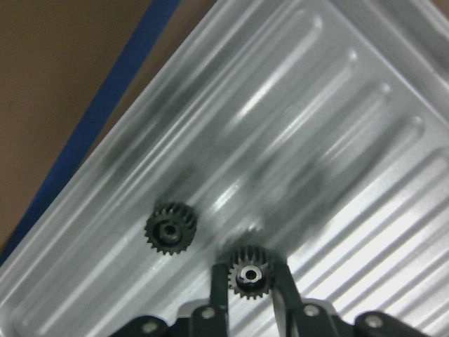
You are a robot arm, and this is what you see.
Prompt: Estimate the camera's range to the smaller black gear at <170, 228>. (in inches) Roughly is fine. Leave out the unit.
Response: 6

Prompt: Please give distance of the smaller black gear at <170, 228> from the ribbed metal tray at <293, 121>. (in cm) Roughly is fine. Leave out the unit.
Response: 7

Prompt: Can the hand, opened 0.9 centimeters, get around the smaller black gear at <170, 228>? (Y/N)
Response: N

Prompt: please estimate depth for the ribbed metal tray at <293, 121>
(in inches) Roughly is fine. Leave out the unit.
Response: 6

